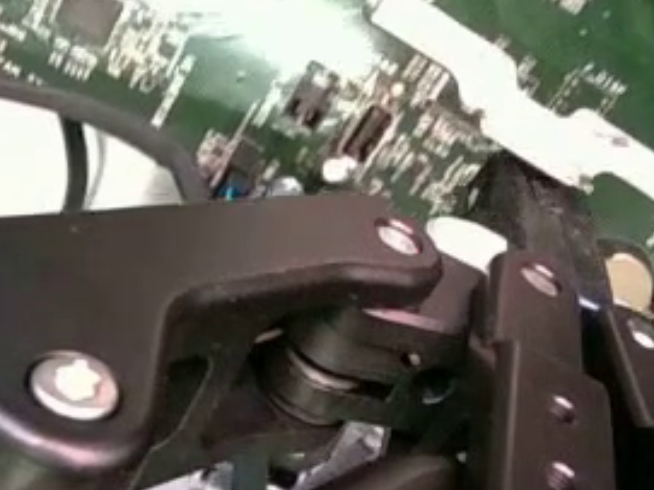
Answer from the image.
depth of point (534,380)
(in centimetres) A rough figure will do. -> About 9 centimetres
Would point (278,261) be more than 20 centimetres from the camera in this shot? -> No
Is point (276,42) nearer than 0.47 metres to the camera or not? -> Yes
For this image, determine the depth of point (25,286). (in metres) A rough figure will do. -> About 0.08 metres
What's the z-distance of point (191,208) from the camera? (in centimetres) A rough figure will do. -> About 10 centimetres
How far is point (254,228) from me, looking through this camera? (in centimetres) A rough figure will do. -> About 11 centimetres
